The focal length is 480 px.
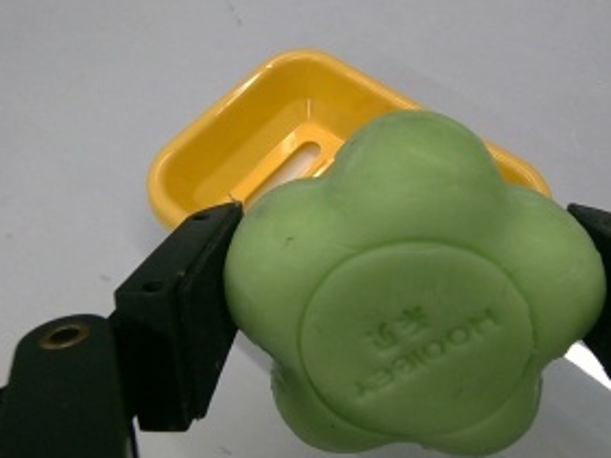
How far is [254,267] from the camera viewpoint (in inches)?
2.84

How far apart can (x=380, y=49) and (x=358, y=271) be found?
20.2cm

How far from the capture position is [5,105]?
0.863 feet

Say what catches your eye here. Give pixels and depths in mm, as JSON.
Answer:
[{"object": "green flower-shaped soap", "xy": [413, 293], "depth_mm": 66}]

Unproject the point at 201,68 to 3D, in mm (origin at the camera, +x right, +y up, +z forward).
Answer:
(-53, 84, 254)

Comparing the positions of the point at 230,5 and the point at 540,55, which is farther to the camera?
the point at 230,5

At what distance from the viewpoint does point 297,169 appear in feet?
0.672

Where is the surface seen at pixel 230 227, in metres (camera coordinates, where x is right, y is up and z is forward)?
(-0.013, 0.000, 0.089)

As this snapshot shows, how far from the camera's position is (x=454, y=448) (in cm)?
7.4

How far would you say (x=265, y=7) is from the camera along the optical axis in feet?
0.882

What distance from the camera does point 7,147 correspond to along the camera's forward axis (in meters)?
0.248

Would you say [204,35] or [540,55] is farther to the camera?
[204,35]

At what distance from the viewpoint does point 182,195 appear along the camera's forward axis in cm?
18.4

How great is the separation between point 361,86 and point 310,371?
139mm

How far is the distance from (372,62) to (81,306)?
0.172 meters

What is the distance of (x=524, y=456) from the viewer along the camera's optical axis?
146 millimetres

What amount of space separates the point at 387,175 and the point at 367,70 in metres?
0.185

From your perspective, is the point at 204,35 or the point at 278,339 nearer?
the point at 278,339
